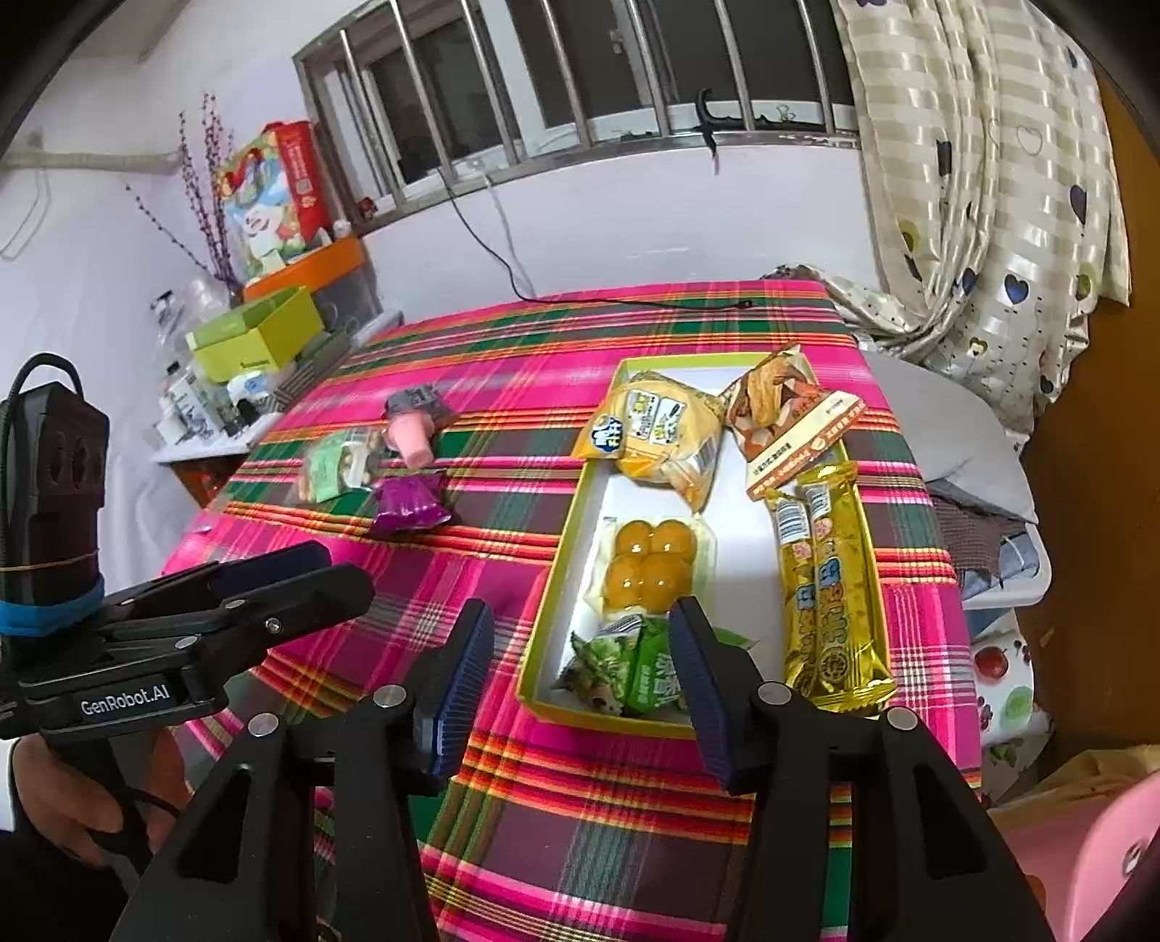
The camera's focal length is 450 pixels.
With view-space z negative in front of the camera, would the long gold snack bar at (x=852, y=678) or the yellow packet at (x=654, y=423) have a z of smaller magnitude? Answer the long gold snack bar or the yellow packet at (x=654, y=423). The long gold snack bar
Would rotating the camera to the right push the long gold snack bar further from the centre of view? No
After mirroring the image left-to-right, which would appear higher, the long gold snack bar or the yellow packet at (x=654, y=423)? The yellow packet
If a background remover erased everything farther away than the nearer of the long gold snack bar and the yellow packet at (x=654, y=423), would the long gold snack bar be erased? No
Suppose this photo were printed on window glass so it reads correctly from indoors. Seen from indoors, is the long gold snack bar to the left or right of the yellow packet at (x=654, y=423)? Right
